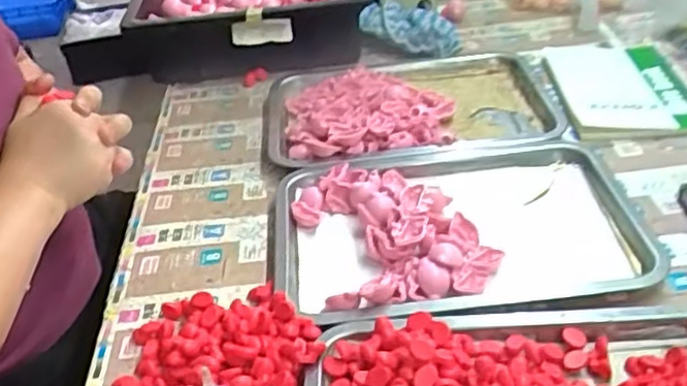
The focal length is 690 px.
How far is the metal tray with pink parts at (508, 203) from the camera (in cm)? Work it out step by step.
Edges: (272, 276), (654, 236)
Real size ≈ 34.1 cm
Size in pixels = √((654 - 272)² + (276 - 236)²) = 384 px
Distance from the camera = focal length · real size / size in pixels = 690 · 34.1 / 384 = 61.3 cm
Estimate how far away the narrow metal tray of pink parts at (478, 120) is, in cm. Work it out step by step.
Edges: (264, 123), (548, 94)
Real size ≈ 32.6 cm
Size in pixels = √((548 - 264)² + (123 - 94)²) = 285 px
Distance from the camera = focal length · real size / size in pixels = 690 · 32.6 / 285 = 78.9 cm
